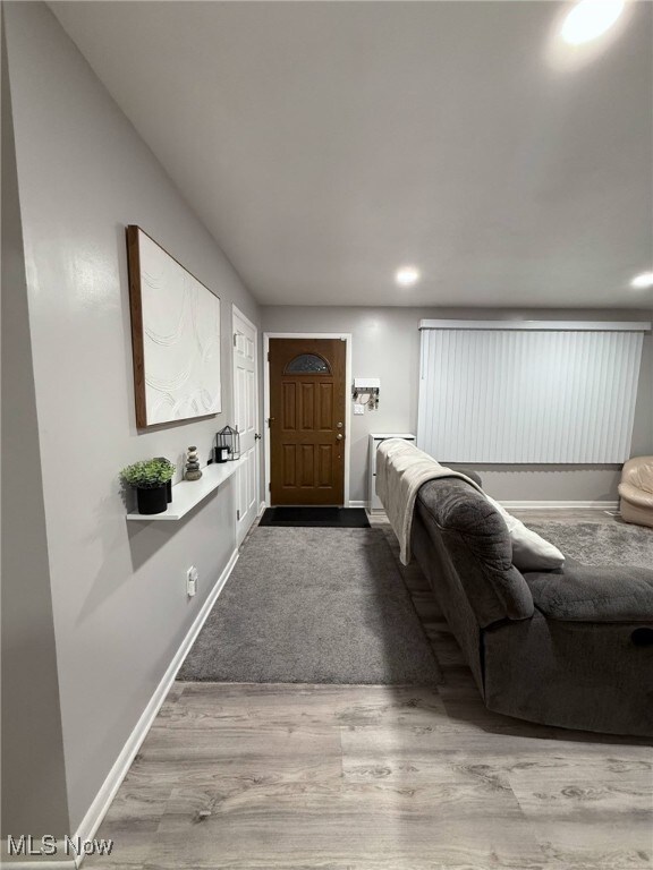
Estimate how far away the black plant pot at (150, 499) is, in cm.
119.0
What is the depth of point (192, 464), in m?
1.671
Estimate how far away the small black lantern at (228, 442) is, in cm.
228.5
